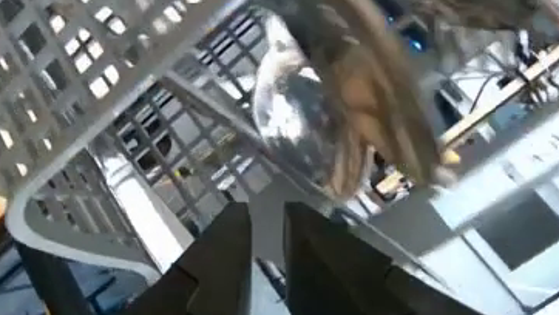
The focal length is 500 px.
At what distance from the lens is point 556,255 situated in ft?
11.662

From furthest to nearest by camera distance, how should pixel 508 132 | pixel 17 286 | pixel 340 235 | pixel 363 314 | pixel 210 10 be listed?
pixel 17 286 → pixel 508 132 → pixel 210 10 → pixel 340 235 → pixel 363 314

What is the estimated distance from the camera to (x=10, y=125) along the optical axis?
129mm

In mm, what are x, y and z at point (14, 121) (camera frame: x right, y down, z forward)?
(-73, -10, 129)

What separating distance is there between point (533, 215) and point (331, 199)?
382.0 cm

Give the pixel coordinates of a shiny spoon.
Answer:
(312, 84)

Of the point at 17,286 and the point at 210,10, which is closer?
the point at 210,10

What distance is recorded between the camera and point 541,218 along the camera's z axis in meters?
3.582

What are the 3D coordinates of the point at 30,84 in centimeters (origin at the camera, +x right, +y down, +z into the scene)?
(-6.8, -2.0, 12.8)

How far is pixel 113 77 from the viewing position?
122mm

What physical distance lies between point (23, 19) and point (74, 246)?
0.072 metres

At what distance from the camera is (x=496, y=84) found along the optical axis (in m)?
2.879

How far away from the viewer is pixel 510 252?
361.4 cm

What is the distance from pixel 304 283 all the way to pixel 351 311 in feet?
0.067

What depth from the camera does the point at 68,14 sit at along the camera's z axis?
12.8 cm

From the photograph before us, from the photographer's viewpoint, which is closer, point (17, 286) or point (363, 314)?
point (363, 314)

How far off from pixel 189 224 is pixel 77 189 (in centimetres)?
4.6

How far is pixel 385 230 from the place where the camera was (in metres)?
0.186
